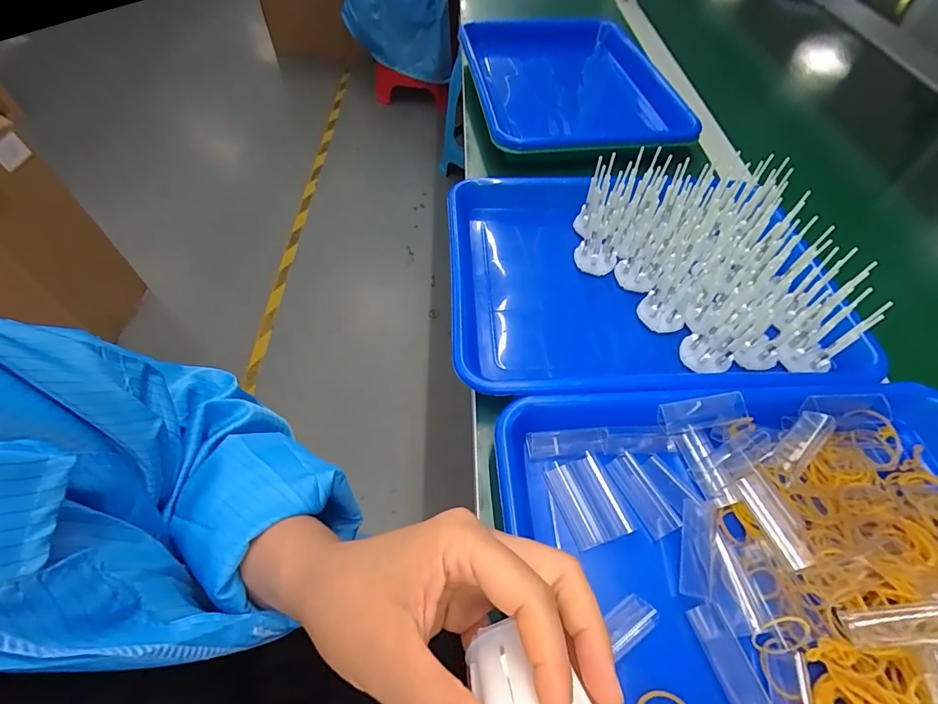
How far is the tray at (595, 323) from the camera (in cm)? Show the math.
Endpoints: (453, 367), (883, 353)
Actual span ≈ 37.4 cm
Span in pixels = √((883 - 453)² + (367 - 353)²) = 430 px
Focal length ≈ 430 px
Depth = focal length · actual span / span in pixels = 430 · 37.4 / 430 = 37.4 cm
